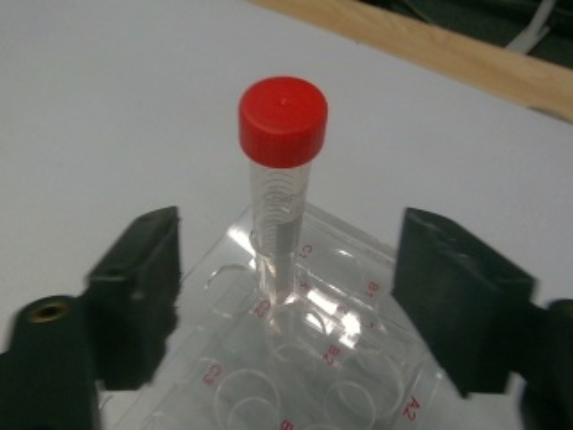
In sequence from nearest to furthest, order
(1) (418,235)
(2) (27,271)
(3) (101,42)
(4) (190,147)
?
(1) (418,235) < (2) (27,271) < (4) (190,147) < (3) (101,42)

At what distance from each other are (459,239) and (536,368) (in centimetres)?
2.7

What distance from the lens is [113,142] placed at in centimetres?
26.2

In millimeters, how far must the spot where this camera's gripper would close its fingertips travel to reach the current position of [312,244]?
105

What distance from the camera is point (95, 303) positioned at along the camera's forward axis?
0.062 meters

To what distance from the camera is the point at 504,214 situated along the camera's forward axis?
0.232 meters

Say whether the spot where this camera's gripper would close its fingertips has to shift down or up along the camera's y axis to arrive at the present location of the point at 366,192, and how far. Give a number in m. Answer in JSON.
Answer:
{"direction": "up", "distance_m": 0.020}

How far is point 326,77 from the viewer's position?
1.004 feet

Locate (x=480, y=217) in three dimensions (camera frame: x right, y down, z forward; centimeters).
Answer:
(10.9, 0.2, 23.0)

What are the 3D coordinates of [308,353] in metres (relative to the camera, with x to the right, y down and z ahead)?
(0.010, 0.063, 0.179)

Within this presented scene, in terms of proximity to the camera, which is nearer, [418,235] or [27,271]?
[418,235]

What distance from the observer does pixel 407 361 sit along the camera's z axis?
180mm

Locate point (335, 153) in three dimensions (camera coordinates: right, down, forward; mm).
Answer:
(31, -40, 258)

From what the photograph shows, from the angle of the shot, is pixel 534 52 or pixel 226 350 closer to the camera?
pixel 226 350

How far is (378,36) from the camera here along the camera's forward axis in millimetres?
374

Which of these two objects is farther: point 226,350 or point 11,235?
point 11,235

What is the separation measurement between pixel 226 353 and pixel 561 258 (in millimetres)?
179

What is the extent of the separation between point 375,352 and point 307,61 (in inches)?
9.18

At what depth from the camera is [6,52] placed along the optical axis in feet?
1.081

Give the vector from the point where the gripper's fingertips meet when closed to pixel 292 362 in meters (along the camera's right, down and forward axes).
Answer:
(0.004, 0.060, 0.063)

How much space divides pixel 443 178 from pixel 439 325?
180 millimetres

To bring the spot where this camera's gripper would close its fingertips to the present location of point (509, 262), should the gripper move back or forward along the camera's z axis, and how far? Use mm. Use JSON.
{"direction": "back", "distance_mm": 37}

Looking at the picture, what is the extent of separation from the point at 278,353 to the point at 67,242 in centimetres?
13.7

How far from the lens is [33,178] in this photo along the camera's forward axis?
0.242m

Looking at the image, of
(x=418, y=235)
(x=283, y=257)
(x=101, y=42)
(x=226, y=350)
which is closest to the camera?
(x=418, y=235)

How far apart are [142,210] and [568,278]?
23.1 centimetres

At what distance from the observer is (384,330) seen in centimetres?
18.8
